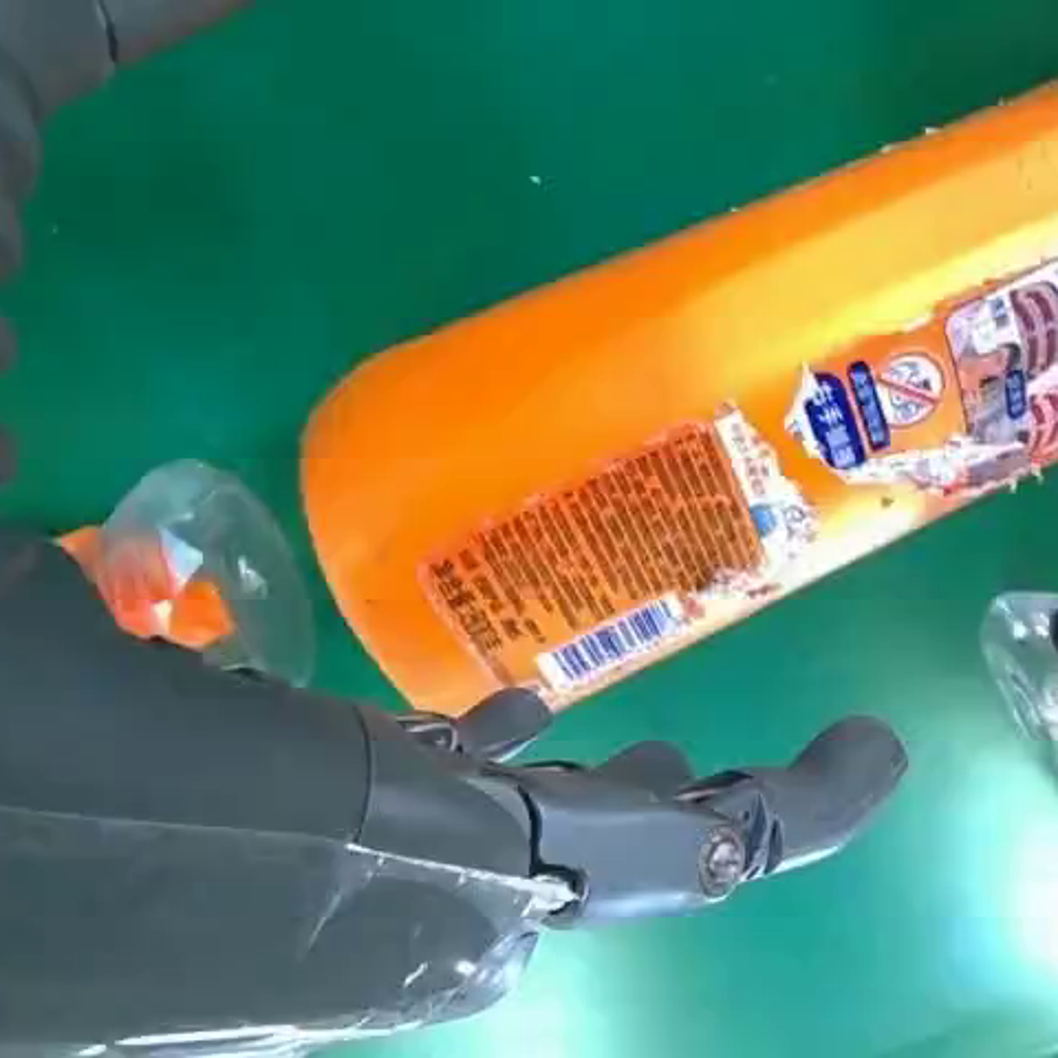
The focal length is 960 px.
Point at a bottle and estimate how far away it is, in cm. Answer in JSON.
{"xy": [618, 457], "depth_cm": 18.0}
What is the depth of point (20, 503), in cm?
22.6
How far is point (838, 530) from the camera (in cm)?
19.6
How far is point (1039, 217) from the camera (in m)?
0.181
